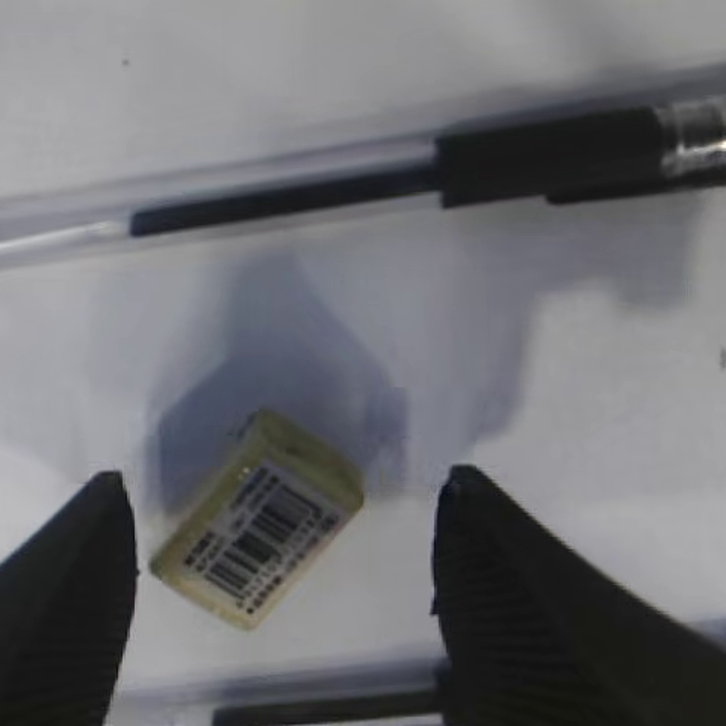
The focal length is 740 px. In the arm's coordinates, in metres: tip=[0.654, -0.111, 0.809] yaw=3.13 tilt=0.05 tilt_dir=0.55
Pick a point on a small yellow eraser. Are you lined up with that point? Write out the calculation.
Small yellow eraser: pixel (257, 540)
Where the gripper would land: (278, 489)
Offset right in the picture ≈ -0.003 m
Offset up in the picture ≈ -0.008 m
Picture right, in the arm's axes = (cos(yaw), sin(yaw)) = (cos(3.13), sin(3.13)) = (-1.000, 0.012)
Picture up, in the arm's axes = (-sin(yaw), cos(yaw)) = (-0.012, -1.000)
Move = offset right × picture right + offset up × picture up = -0.003 × (-1.000, 0.012) + (-0.008) × (-0.012, -1.000) = (0.003, 0.008) m
Goal = tip + move = (0.654, -0.111) + (0.003, 0.008) = (0.657, -0.103) m
Distance to move = √(0.003² + 0.008²) = 0.009 m
Lined up (within 0.02 m)? 0.009 < 0.02, so yes
